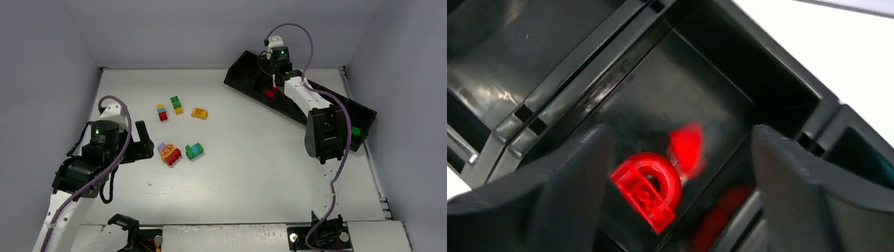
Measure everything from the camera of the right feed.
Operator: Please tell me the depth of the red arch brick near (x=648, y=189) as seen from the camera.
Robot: approximately 243 millimetres
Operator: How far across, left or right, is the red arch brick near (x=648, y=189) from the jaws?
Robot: 21 millimetres to the left
